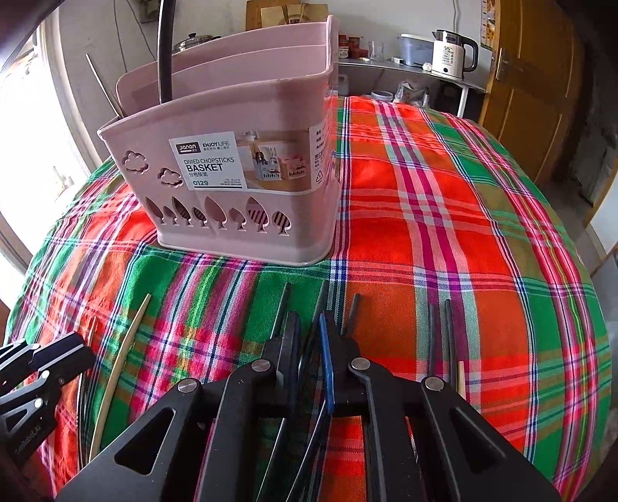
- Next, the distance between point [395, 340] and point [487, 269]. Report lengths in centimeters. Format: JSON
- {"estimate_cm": 8.9}
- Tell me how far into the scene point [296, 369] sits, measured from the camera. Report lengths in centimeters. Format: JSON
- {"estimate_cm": 8.1}
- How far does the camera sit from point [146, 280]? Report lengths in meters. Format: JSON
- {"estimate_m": 0.147}
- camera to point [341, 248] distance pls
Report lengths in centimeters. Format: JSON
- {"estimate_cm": 15.4}
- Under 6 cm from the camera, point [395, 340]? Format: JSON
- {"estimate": false}
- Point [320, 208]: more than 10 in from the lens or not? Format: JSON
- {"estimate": false}
